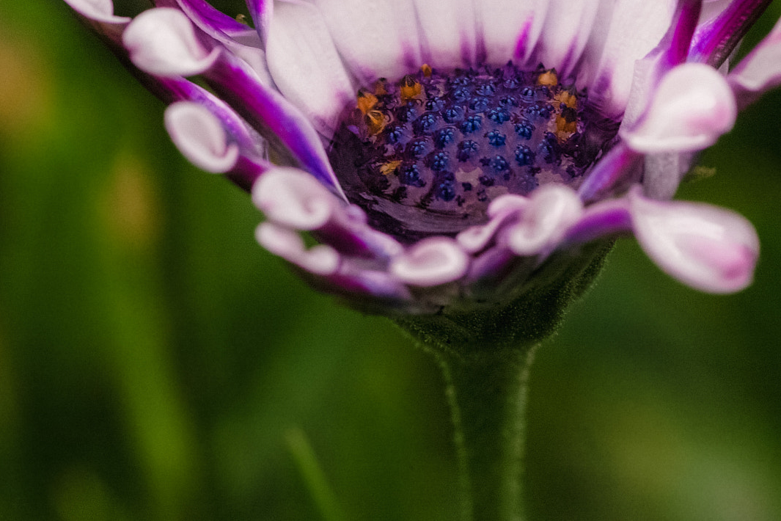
Between the white petal tip seen at 697,243 and the flower center disc seen at 461,143, the one more in the foreground is the white petal tip.
Taking depth into account, the flower center disc seen at 461,143 and the white petal tip seen at 697,243 are 2.7 cm apart.
Based on the photo, the length of the flower center disc seen at 461,143 is estimated at 1.7 cm.
